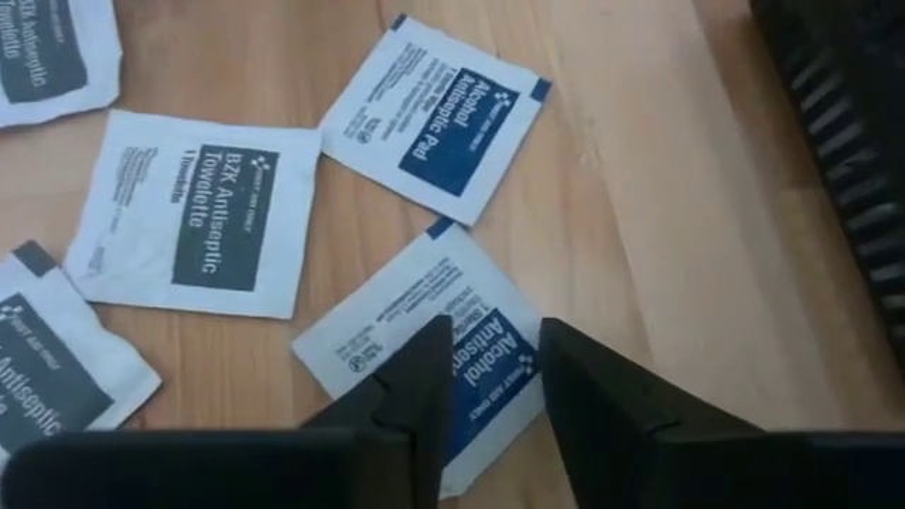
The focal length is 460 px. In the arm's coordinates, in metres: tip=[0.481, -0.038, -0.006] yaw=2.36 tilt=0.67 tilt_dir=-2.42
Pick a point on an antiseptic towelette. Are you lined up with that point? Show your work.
Antiseptic towelette: pixel (198, 212)
Spot straight below the gripper: (498, 335)
Gap right in the image: about -0.076 m
Gap up in the image: about 0.029 m
Image right, in the arm's axes = (cos(yaw), sin(yaw)) = (cos(2.36), sin(2.36)) = (-0.710, 0.704)
Image up, in the arm's axes = (-sin(yaw), cos(yaw)) = (-0.704, -0.710)
Move = gap right * image right + gap up * image up = -0.076 * (-0.710, 0.704) + 0.029 * (-0.704, -0.710) = (0.034, -0.074) m
Goal = tip + move = (0.481, -0.038) + (0.034, -0.074) = (0.515, -0.112) m
Distance to move = sqrt(0.034^2 + (-0.074)^2) = 0.081 m
Lined up (within 0.02 m)? 0.081 >= 0.02, so no
